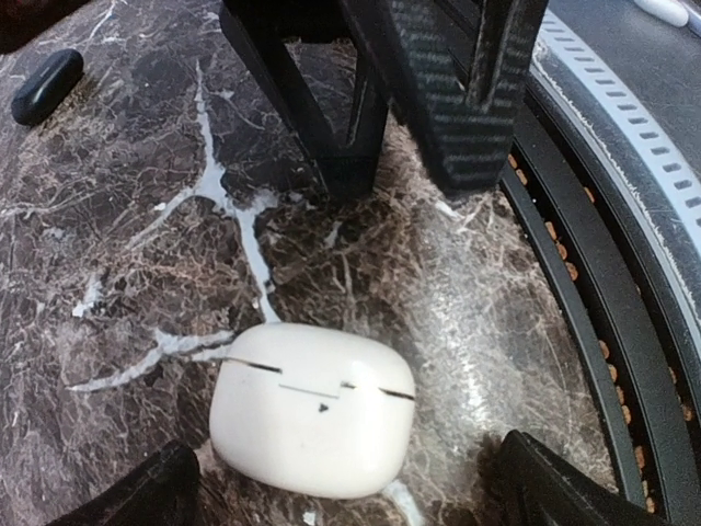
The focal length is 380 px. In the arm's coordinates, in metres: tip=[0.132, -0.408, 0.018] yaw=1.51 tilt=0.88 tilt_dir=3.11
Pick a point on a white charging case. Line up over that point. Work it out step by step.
White charging case: at (312, 411)
Where the gripper would land: (350, 464)
Error right in the image ≈ -0.009 m
Error up in the image ≈ 0.013 m
Image right, in the arm's axes = (cos(yaw), sin(yaw)) = (cos(1.51), sin(1.51)) = (0.061, 0.998)
Image up, in the arm's axes = (-sin(yaw), cos(yaw)) = (-0.998, 0.061)
Move = error right × image right + error up × image up = -0.009 × (0.061, 0.998) + 0.013 × (-0.998, 0.061) = (-0.014, -0.008) m
New position = tip + move = (0.132, -0.408) + (-0.014, -0.008) = (0.118, -0.416) m
Length of the move = √((-0.014)² + (-0.008)²) = 0.016 m
Lined up before the move (within 0.02 m)? 0.016 < 0.02, so yes
